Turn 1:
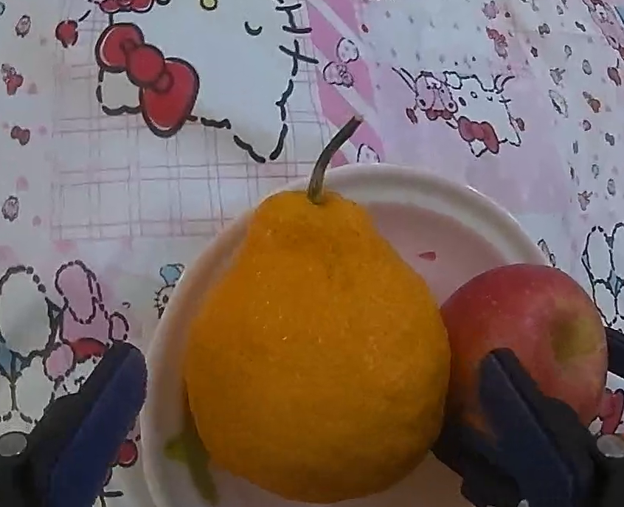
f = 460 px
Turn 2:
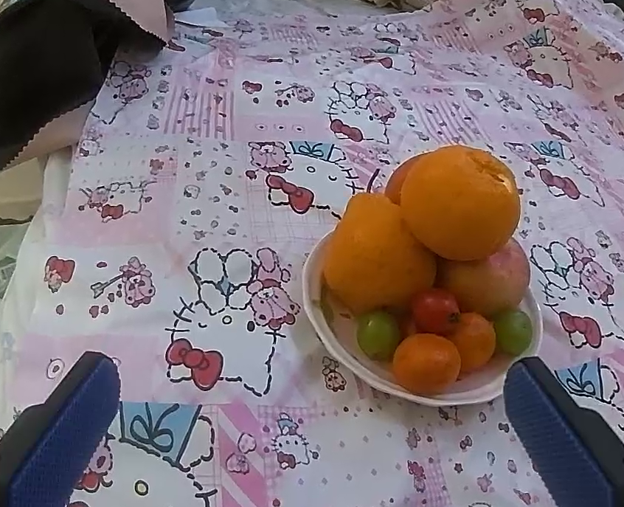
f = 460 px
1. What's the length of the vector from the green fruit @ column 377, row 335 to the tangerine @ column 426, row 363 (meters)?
roughly 0.05 metres
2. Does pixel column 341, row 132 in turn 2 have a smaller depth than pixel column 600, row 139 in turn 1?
no
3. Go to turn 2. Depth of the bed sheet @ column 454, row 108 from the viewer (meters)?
roughly 0.60 metres
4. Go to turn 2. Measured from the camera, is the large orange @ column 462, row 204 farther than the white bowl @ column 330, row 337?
no
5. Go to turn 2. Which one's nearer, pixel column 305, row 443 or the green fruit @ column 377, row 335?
pixel column 305, row 443
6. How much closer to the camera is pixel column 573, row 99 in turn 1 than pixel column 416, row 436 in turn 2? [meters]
0.04 metres
